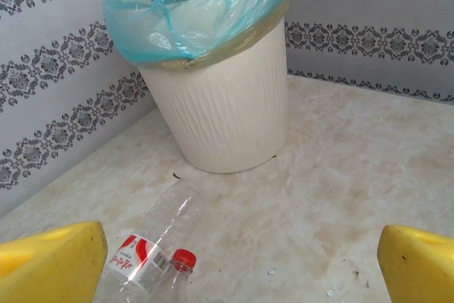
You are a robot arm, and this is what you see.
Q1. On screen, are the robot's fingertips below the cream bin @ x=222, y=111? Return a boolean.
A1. True.

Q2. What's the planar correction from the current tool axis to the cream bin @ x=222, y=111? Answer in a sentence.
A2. The in-plane displacement from the gripper axis to the cream bin @ x=222, y=111 amounts to 2.8 centimeters to the left and 9.5 centimeters down.

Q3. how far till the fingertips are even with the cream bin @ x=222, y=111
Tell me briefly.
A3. About 33.0 centimeters.

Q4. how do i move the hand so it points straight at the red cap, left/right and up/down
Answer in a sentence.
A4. Slide 7.3 centimeters to the left and 23.7 centimeters down.

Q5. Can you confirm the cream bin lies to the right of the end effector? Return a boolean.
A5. False

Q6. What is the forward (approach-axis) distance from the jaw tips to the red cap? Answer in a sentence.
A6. The red cap is 19.3 centimeters ahead.

